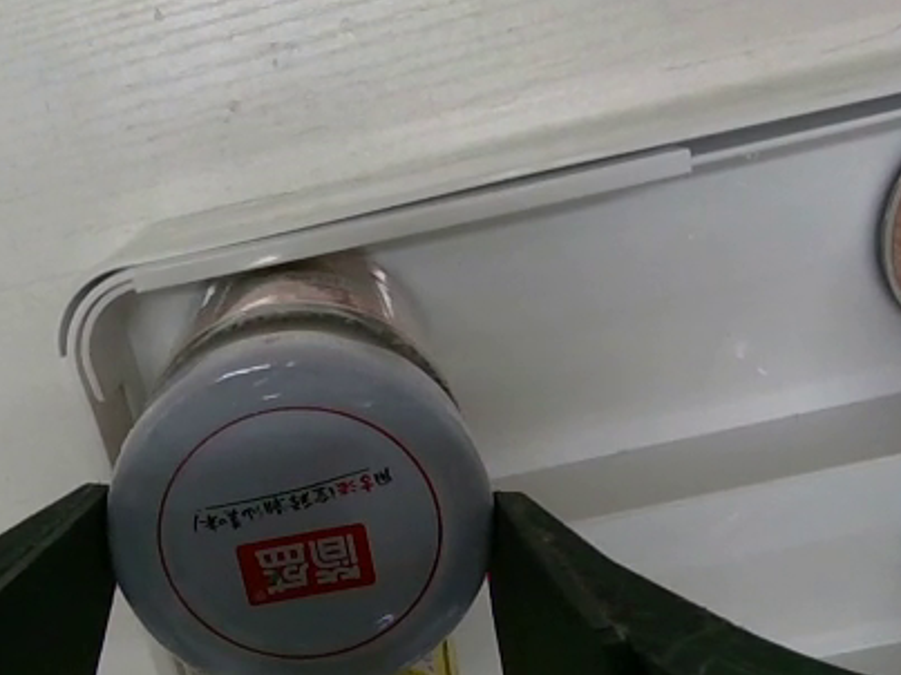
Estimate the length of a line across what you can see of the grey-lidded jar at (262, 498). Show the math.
Real span ≈ 5.8 cm
Edges: (118, 571), (452, 404)
Apparent span = √((452 - 118)² + (571 - 404)²) = 373 px
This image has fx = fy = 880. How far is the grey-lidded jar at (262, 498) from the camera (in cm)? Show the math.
Distance from the camera = focal length · real span / apparent span = 880 · 5.8 / 373 = 13.7 cm
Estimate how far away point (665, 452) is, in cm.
23.6
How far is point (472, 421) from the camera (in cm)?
23.3
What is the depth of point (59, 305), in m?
0.23
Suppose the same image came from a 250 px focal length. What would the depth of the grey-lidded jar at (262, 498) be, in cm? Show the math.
Distance from the camera = focal length · real span / apparent span = 250 · 5.8 / 373 = 3.9 cm
